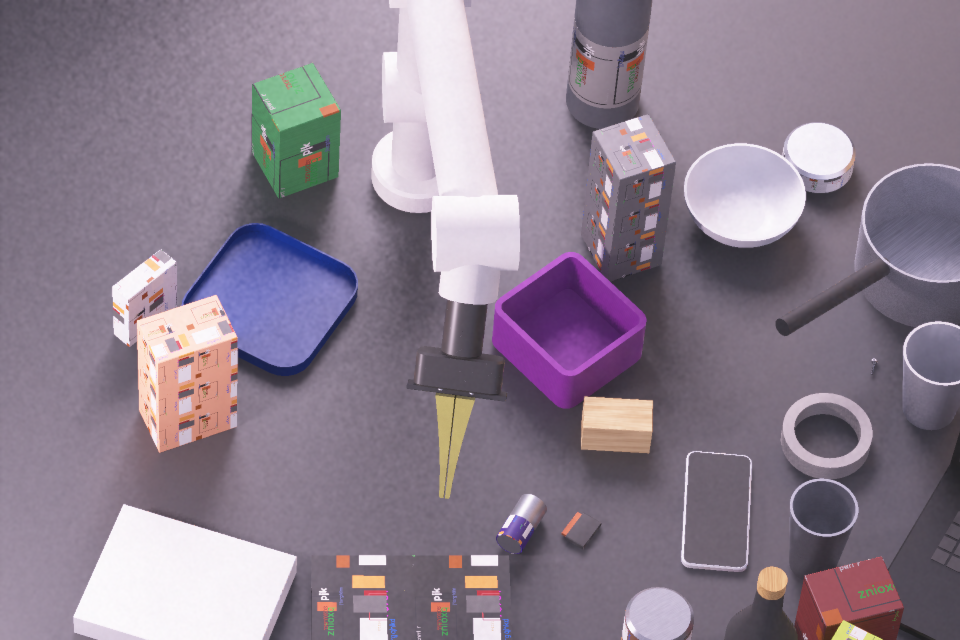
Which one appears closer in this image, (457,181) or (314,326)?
(457,181)

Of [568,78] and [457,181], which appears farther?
[568,78]

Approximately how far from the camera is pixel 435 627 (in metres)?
4.766

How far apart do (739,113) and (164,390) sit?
0.841 metres

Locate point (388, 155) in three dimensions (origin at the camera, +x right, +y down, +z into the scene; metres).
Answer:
(-0.107, -0.192, 5.124)

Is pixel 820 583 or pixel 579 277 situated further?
pixel 579 277

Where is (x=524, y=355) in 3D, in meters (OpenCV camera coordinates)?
(0.050, 0.040, 4.968)

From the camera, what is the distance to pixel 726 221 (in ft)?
16.837

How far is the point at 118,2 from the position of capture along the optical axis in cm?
528.1

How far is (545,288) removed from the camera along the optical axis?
5028 millimetres

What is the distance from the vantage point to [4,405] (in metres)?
4.938

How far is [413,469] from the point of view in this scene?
16.126 feet

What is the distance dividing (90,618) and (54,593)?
7.5 cm

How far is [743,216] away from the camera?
202.26 inches

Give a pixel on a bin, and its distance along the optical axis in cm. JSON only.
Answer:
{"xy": [568, 330], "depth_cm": 503.2}

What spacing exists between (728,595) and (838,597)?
21.1 centimetres

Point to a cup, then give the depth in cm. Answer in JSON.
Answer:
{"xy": [819, 525], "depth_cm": 485.6}

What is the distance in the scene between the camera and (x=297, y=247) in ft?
16.659

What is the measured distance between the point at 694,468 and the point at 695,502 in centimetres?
4.5
